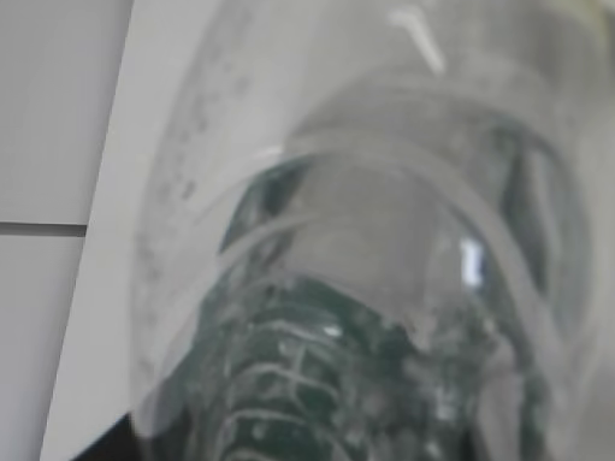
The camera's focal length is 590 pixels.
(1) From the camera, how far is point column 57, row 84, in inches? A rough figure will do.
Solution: 14 in.
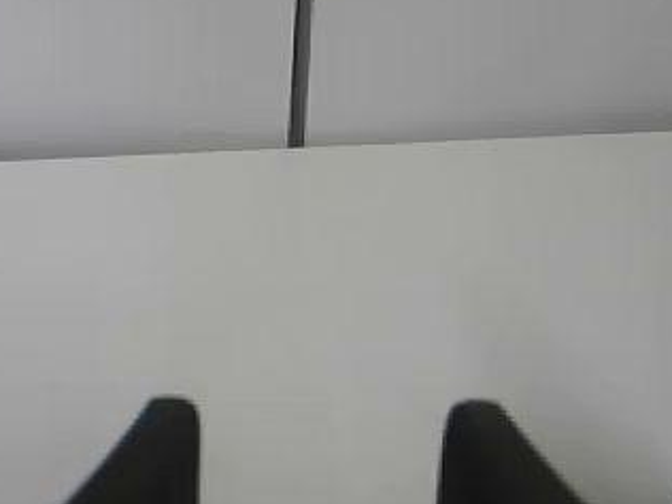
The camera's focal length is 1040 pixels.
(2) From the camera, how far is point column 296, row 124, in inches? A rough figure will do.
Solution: 21 in.
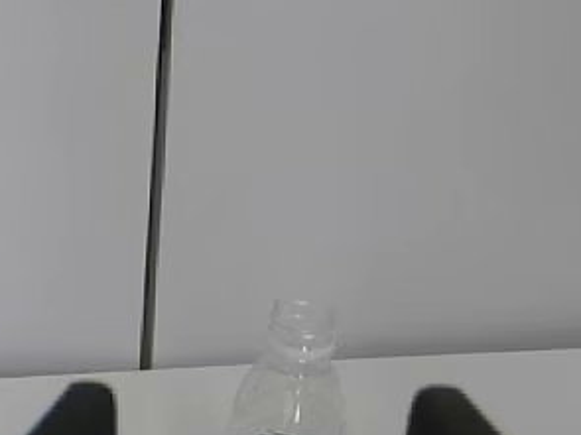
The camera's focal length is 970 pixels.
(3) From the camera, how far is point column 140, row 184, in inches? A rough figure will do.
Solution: 25 in.
